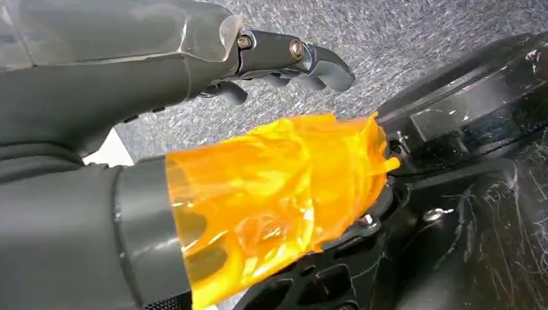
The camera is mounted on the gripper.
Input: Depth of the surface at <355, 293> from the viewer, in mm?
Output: 78
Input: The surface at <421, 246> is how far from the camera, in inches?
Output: 4
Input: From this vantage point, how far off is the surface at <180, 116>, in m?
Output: 1.02
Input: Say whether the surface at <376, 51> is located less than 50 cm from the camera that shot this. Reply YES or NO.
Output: NO
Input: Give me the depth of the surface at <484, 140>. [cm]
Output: 14
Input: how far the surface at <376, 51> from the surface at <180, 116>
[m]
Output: 0.69
